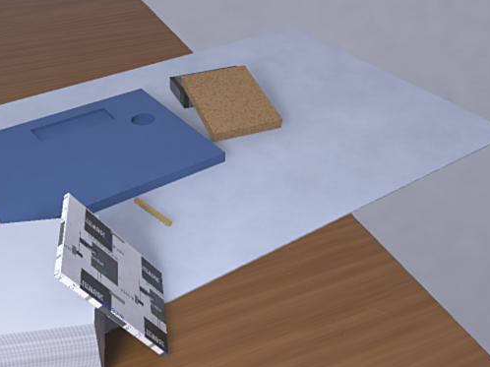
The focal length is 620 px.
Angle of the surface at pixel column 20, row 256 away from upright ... 90 deg
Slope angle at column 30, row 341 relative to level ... 90 deg
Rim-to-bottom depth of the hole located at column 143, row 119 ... 5 millimetres
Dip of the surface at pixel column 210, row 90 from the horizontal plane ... 11 deg
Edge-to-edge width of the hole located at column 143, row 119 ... 23 millimetres
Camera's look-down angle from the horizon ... 36 deg
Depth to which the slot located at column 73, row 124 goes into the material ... 4 millimetres
